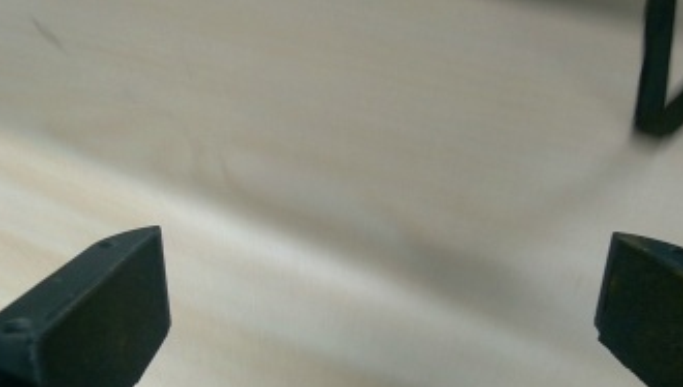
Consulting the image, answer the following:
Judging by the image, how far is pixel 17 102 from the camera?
29.9 centimetres

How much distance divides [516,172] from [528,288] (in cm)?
7.4

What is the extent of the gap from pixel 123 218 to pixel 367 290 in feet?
0.482

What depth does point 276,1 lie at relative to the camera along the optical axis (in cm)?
34.9

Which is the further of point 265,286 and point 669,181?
point 669,181

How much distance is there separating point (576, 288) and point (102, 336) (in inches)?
9.48

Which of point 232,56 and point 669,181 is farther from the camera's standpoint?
point 232,56

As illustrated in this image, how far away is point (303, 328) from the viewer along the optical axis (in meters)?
0.230

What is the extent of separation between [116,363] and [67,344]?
14 millimetres

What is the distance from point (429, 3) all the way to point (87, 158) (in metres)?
0.267

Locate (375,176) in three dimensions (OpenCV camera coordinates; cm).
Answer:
(2.1, -1.0, 27.5)

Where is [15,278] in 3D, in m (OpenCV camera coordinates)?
(-0.178, 0.046, 0.240)

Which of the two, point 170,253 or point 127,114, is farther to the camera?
point 127,114

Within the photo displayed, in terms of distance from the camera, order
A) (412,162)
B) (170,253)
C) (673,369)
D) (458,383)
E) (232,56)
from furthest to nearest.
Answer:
(232,56) → (412,162) → (170,253) → (458,383) → (673,369)

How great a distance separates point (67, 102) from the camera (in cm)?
30.0

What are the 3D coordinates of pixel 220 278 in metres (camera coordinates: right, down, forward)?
(-0.066, 0.046, 0.242)

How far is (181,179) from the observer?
0.893ft

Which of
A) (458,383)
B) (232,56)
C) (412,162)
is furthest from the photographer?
(232,56)

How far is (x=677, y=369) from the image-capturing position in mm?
72

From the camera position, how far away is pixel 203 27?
33.5 centimetres

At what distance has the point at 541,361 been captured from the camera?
0.223 m

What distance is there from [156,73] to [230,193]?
0.113 metres

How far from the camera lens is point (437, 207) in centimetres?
26.5
